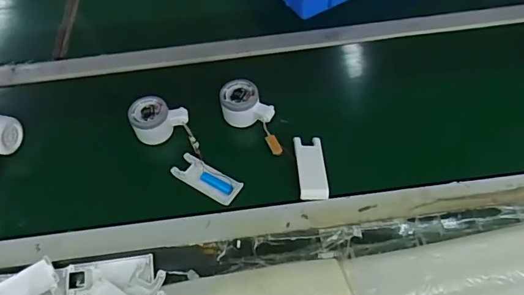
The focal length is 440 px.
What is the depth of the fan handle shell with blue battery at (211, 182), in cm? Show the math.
Opposite edges: (172, 167), (232, 201)
True size ≈ 10.0 cm
Size in the image = √((232 - 172)² + (201 - 167)²) = 69 px
Distance from the camera = focal length × true size / size in the image = 440 × 10.0 / 69 = 63.8 cm
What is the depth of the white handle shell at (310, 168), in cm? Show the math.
Opposite edges: (313, 137), (321, 200)
True size ≈ 9.0 cm
Size in the image = √((321 - 313)² + (200 - 137)²) = 64 px
Distance from the camera = focal length × true size / size in the image = 440 × 9.0 / 64 = 61.9 cm
